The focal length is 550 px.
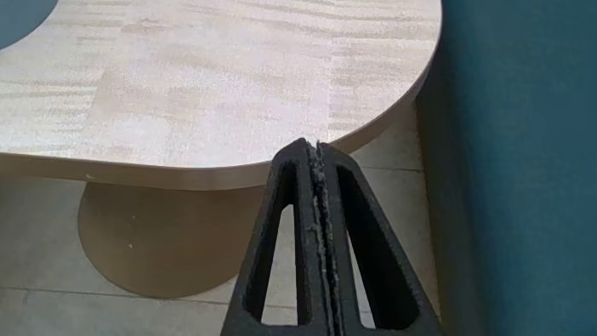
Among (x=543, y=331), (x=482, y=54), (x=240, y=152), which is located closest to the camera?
(x=240, y=152)

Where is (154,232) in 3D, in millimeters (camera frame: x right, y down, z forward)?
(-276, 124, 1035)

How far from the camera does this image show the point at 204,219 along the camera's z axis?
105.4cm

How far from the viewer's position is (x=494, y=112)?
2.239ft

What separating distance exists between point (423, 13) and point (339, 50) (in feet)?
0.20

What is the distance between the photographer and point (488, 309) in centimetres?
58.8

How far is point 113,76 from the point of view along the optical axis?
0.988 feet

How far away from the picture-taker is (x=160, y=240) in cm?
102.6

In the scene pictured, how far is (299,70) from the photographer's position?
0.30m

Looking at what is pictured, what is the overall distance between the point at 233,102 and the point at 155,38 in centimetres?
7.0

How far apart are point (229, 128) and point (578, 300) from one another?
427mm

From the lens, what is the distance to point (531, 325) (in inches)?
21.17

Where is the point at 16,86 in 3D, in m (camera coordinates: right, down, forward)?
(-0.156, -0.045, 0.296)

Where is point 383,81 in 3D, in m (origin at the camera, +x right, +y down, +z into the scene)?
(0.045, -0.047, 0.306)

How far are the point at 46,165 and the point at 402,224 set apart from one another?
85.8 centimetres

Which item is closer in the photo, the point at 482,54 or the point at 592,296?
the point at 592,296

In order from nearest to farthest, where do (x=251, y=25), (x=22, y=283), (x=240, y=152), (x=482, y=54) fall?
(x=240, y=152), (x=251, y=25), (x=482, y=54), (x=22, y=283)

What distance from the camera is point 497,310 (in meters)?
0.57

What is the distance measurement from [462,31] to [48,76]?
61.2cm

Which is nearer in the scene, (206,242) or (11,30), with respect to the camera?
(11,30)

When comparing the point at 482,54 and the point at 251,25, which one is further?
the point at 482,54

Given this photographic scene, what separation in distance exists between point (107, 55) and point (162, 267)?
2.428ft

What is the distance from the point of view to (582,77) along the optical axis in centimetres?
70.7
